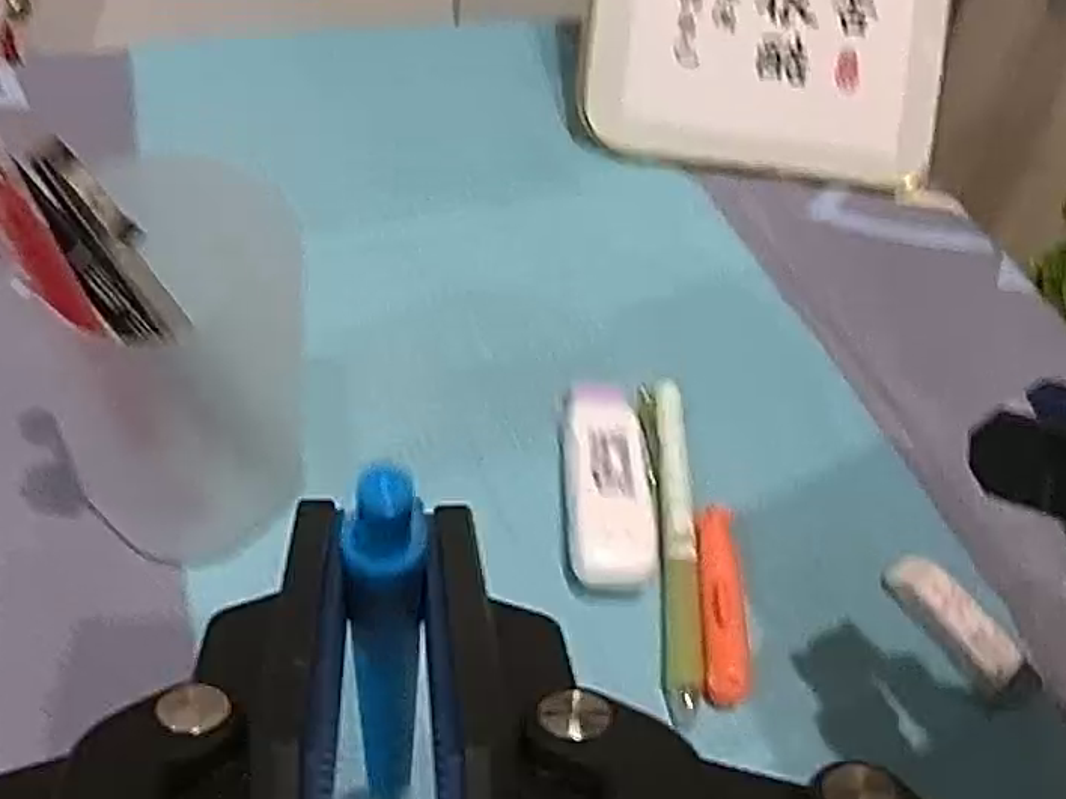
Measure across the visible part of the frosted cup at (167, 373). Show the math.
Physical size ~ 11.5 cm
Opposite edges: (167, 155), (167, 562)
Size in pixels = 562 - 155 = 407 px
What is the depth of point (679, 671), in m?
0.23
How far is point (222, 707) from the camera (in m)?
0.07
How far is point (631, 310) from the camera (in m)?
0.35
